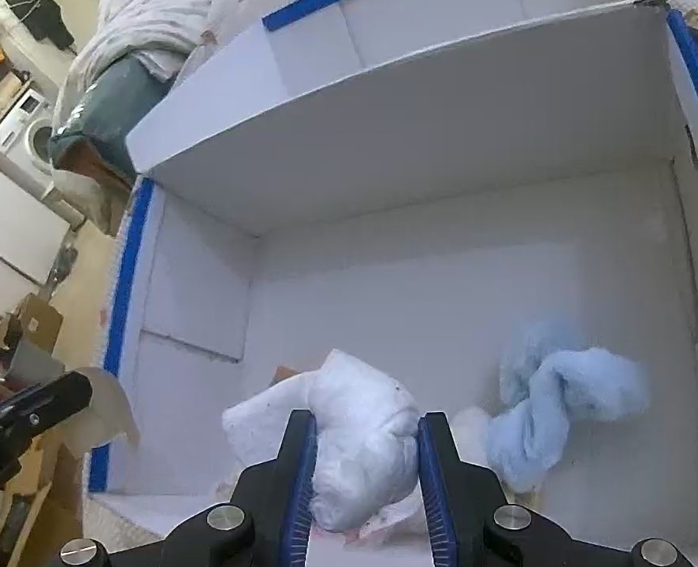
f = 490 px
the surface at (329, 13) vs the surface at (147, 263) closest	surface at (147, 263)
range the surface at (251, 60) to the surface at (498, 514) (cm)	46.8
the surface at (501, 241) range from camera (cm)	28.6
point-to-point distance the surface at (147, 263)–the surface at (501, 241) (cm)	23.4
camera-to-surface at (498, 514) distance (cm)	7.5
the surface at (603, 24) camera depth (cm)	16.3
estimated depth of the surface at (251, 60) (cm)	44.2
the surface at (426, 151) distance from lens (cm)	27.4
